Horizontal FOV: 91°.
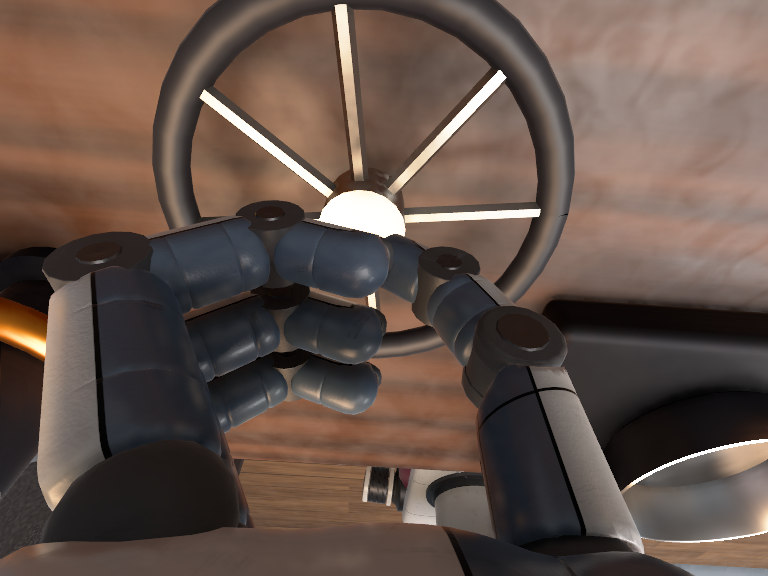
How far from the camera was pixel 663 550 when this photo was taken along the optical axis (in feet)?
8.135

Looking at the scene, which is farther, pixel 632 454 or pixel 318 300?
pixel 632 454

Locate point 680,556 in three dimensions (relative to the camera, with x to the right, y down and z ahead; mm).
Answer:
(2006, 1817, 2536)

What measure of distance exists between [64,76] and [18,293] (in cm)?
14.1

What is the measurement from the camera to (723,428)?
9.60 inches

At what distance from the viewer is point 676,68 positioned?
0.607ft

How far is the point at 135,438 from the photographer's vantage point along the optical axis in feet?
0.140

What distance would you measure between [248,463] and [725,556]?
10.420 feet

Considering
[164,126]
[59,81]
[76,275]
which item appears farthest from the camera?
[59,81]

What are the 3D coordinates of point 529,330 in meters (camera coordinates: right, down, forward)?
(0.036, 0.010, 0.091)

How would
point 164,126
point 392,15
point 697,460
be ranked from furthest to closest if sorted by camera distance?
point 697,460 → point 392,15 → point 164,126

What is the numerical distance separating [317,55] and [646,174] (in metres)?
0.194

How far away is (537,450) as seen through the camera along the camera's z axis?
67 mm

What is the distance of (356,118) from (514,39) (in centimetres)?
6.4

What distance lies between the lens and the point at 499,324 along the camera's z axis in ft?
0.303

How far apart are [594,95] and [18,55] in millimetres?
293

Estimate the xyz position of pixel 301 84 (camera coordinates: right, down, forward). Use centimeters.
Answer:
(-4.3, -10.5, 19.4)

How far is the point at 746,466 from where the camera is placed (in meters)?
0.325

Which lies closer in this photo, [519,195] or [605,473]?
[605,473]

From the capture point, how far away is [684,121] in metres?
0.200

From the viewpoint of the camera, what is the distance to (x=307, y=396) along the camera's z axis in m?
0.113

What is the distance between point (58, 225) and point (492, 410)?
0.984 feet

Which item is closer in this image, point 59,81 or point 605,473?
point 605,473
